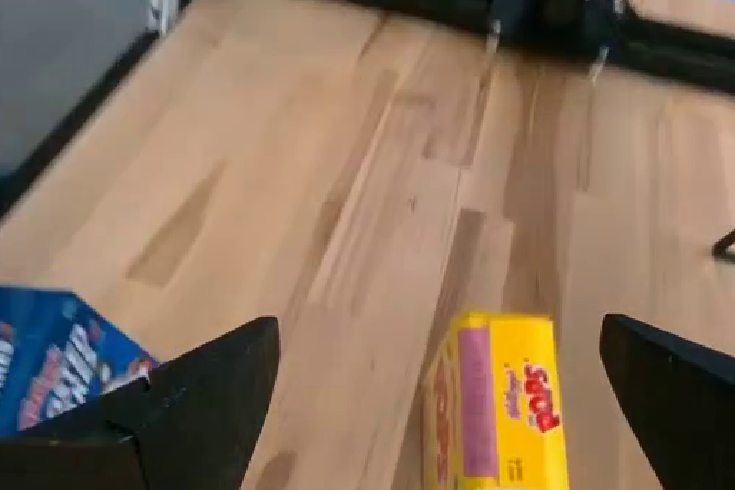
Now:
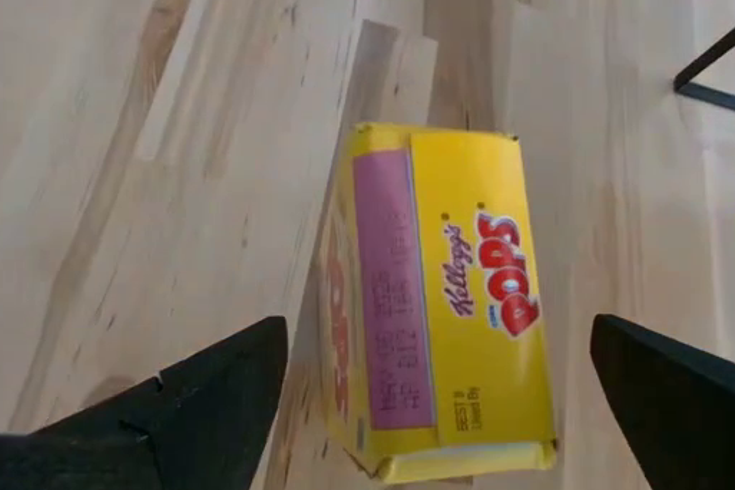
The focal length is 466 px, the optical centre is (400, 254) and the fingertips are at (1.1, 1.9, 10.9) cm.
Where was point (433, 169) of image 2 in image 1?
[501, 338]
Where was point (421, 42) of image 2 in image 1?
[502, 224]
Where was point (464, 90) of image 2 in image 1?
[534, 259]
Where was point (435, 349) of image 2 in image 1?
[498, 435]
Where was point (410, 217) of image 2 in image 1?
[488, 364]
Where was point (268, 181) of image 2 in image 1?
[391, 320]
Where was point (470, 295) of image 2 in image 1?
[519, 409]
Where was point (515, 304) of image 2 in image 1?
[544, 415]
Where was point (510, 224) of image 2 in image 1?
[543, 371]
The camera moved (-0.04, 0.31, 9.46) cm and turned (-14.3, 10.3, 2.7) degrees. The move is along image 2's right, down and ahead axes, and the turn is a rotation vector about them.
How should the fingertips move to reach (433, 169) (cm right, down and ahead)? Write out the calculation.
Match in image 1: (501, 338)
Lens distortion: small
Without the rotation = (501, 338) rotated by (14.3, -10.3, -2.7) degrees = (416, 217)
Disparity in y = 217 - 169 = 48 px
Pixels from centre = 217 - 254 = -37 px
Depth = (focal length * move down - pixels from centre * move ahead) / disparity = (466 * 0.31 - (-37) * 9.46) / 48 = (144.46 - (-350.02)) / 48 = 494.48 / 48 = 10.3 cm
Right of the camera = (x - centre x) * depth / focal length = (433 - 400) * 10.3 / 466 = 0.7 cm
Down from the camera = (y - centre y) * depth / focal length = (169 - 254) * 10.3 / 466 = -1.9 cm
From the fingertips = (right, down, depth) - fingertips = (0.7, -1.9, 10.3) - (1.1, 1.9, 10.9) = (-0.4, -3.8, -0.6) cm
Would the fingertips close on that exact spot? no
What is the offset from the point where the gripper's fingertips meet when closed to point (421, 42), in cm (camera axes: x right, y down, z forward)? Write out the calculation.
Match in image 1: (502, 224)
Lens distortion: small
Without the rotation = (502, 224) rotated by (14.3, -10.3, -2.7) degrees = (415, 102)
Disparity in y = 102 - 42 = 60 px
Pixels from centre = 102 - 254 = -152 px
Depth = (focal length * move down - pixels from centre * move ahead) / disparity = (466 * 0.31 - (-152) * 9.46) / 60 = (144.46 - (-1437.92)) / 60 = 1582.38 / 60 = 26.4 cm
Right of the camera = (x - centre x) * depth / focal length = (421 - 400) * 26.4 / 466 = 1.2 cm
Down from the camera = (y - centre y) * depth / focal length = (42 - 254) * 26.4 / 466 = -12.0 cm
From the fingertips = (right, down, depth) - fingertips = (1.2, -12.0, 26.4) - (1.1, 1.9, 10.9) = (0.1, -13.9, 15.5) cm
Would the fingertips close on that exact spot? no
